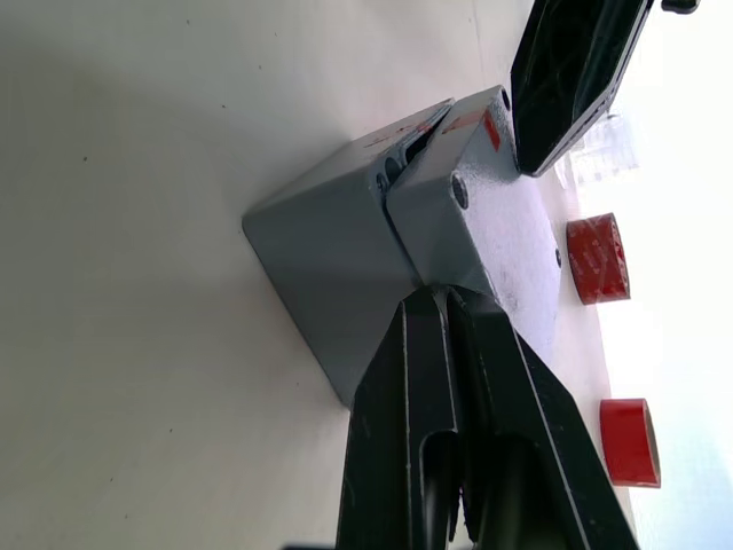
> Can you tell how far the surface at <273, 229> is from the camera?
11.2 centimetres.
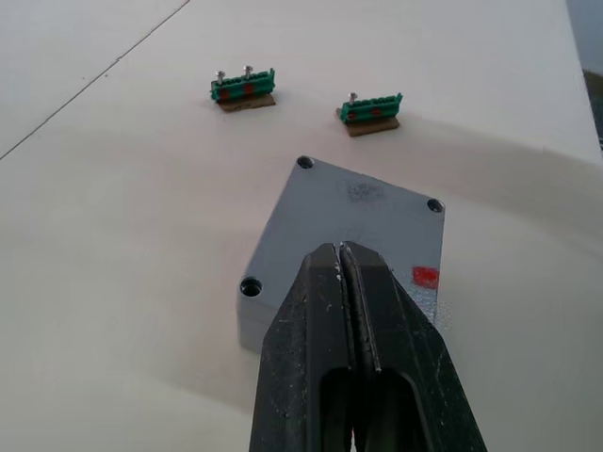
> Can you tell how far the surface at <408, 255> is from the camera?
14.4 centimetres.
